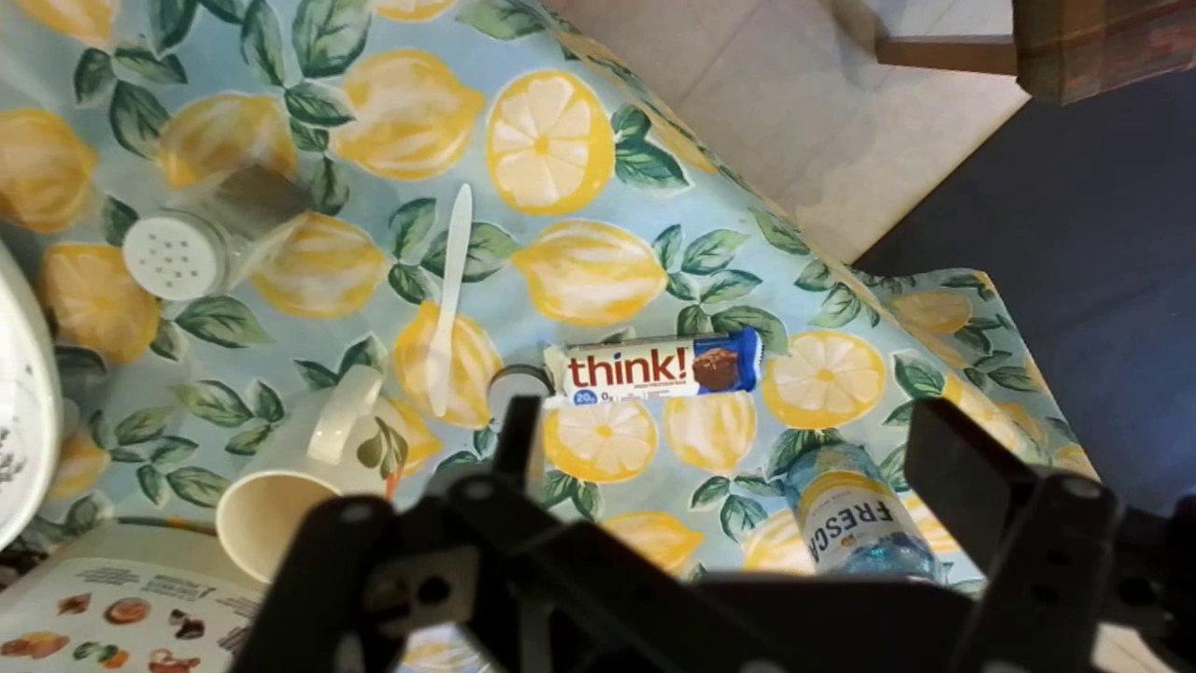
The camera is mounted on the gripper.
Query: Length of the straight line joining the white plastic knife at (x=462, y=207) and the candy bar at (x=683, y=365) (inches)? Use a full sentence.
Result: In the real scene, the white plastic knife at (x=462, y=207) and the candy bar at (x=683, y=365) are separated by 6.4 inches, point to point.
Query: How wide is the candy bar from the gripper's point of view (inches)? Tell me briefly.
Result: The candy bar is approximately 1.5 inches in width.
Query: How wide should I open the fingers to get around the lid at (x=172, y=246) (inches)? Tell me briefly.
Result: Edge to edge, the lid at (x=172, y=246) spans 1.7 inches.
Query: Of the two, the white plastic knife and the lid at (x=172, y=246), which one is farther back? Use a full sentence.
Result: Looking at the white plastic knife and the lid at (x=172, y=246), the one further back is the white plastic knife.
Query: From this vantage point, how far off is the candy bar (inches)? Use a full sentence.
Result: The distance from the camera to the candy bar is 16.6 inches.
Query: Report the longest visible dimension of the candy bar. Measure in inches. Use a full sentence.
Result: Measured along its longest side, the candy bar is about 5.1 inches.
